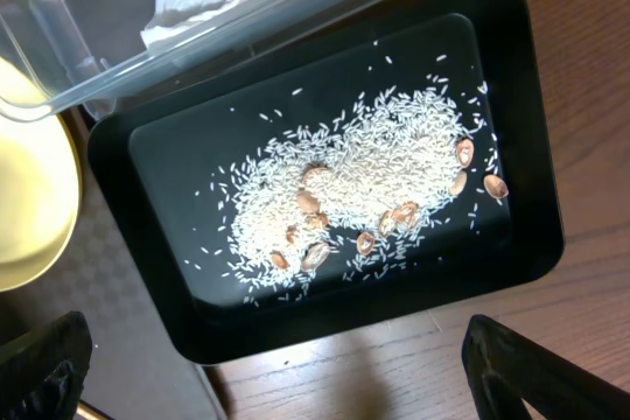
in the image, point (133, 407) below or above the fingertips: below
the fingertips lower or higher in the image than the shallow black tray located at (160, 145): lower
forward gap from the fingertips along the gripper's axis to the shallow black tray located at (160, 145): 19.6 centimeters
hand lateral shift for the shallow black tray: 8.2 centimeters left
